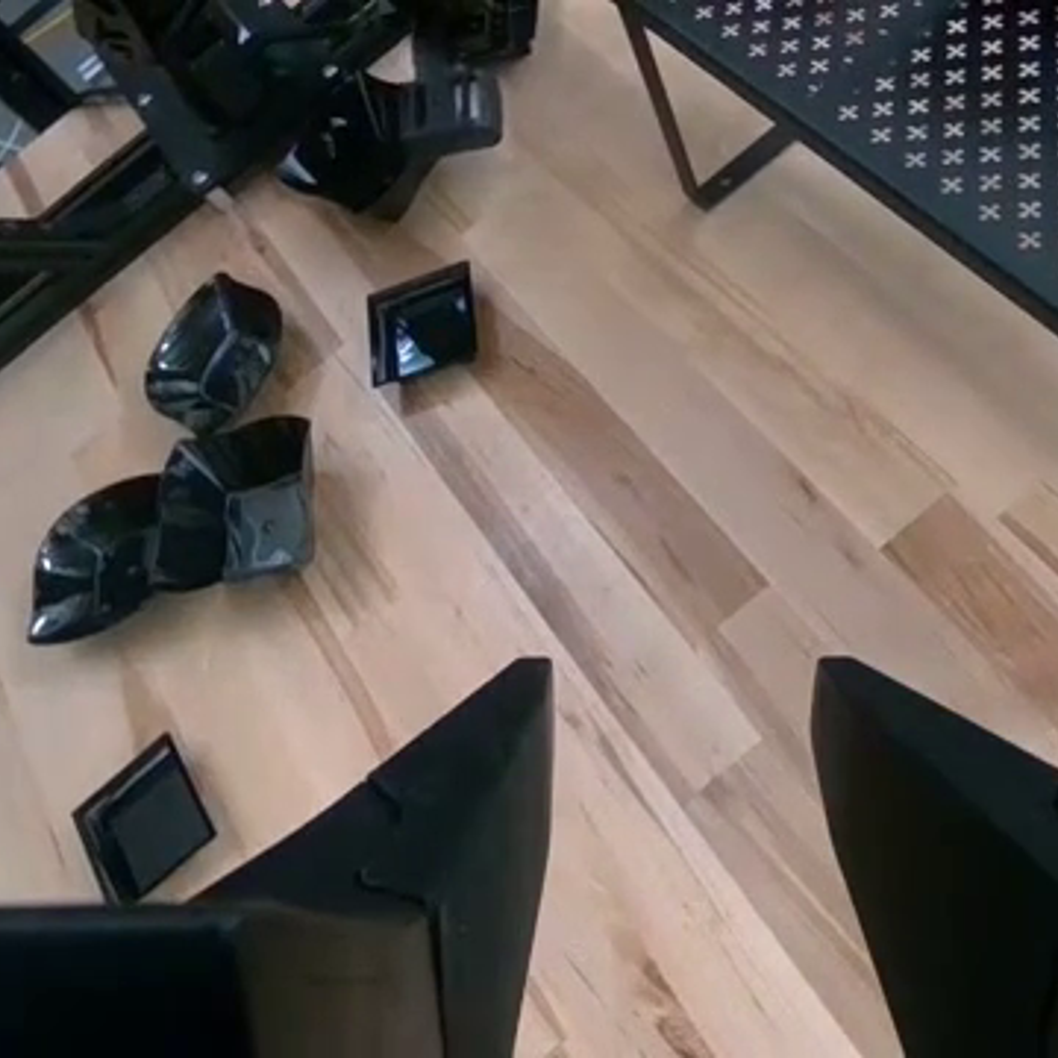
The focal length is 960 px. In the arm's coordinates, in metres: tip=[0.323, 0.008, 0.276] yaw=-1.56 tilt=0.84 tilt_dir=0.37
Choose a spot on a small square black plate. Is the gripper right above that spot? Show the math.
Small square black plate: at (148, 827)
Spot straight below the gripper: (918, 870)
Gap right in the image ≈ -0.348 m
Gap up in the image ≈ 0.023 m
Image right, in the arm's axes = (cos(yaw), sin(yaw)) = (cos(-1.56), sin(-1.56)) = (0.011, -1.000)
Image up, in the arm's axes = (-sin(yaw), cos(yaw)) = (1.000, 0.011)
Move = gap right * image right + gap up * image up = -0.348 * (0.011, -1.000) + 0.023 * (1.000, 0.011) = (0.019, 0.348) m
New position = tip + move = (0.323, 0.008) + (0.019, 0.348) = (0.342, 0.356) m
Distance to move = sqrt(0.019^2 + 0.348^2) = 0.349 m
Lined up (within 0.02 m)? 0.349 >= 0.02, so no
